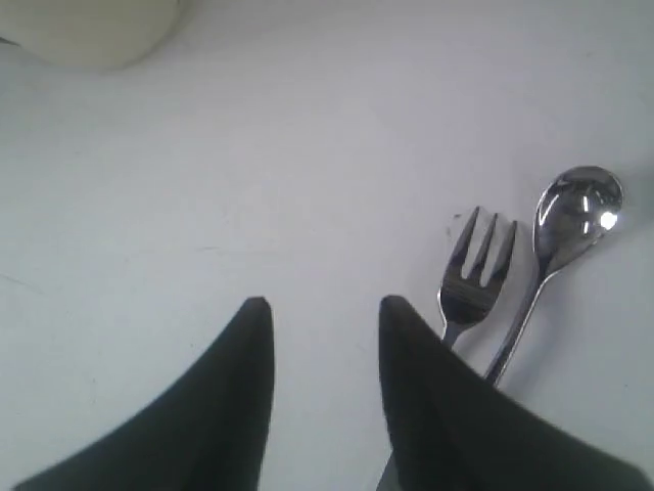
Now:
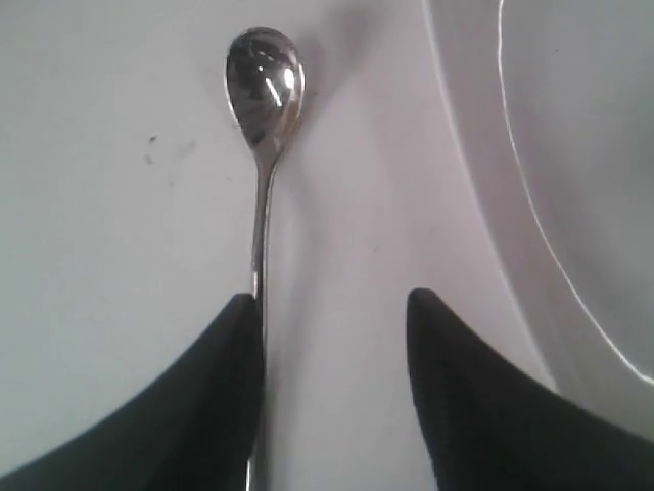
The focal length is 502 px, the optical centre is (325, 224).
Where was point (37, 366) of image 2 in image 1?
[288, 373]
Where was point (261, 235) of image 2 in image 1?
[520, 333]
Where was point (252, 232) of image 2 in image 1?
[513, 328]
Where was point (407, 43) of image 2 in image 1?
out of view
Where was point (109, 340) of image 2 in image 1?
[358, 374]
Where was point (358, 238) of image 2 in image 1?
[613, 370]
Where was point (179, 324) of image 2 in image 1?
hidden
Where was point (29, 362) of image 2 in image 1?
[282, 366]
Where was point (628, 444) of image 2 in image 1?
on the gripper
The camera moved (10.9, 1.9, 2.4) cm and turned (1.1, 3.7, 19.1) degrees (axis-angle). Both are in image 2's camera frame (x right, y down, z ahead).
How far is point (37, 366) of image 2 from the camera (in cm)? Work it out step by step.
In image 1: (288, 373)
Lens distortion: small
Without the rotation = (288, 373) rotated by (-1.1, -3.7, -19.1) degrees = (309, 393)
Disparity in x = 309 − 37 = 272 px
Pixels from centre = 309 − 325 = -16 px
Depth = (focal length × move right − pixels from centre × move ahead) / disparity = (502 × 10.9 − (-16) × 2.4) / 272 = (5471.8 − (-38.4)) / 272 = 5510.2 / 272 = 20.3 cm
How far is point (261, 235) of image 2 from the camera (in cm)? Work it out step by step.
In image 1: (520, 333)
Lens distortion: small
Without the rotation = (520, 333) rotated by (-1.1, -3.7, -19.1) degrees = (510, 277)
Disparity in x = 510 − 261 = 249 px
Pixels from centre = 510 − 325 = 185 px
Depth = (focal length × move right − pixels from centre × move ahead) / disparity = (502 × 10.9 − 185 × 2.4) / 249 = (5471.8 − 444) / 249 = 5027.8 / 249 = 20.2 cm
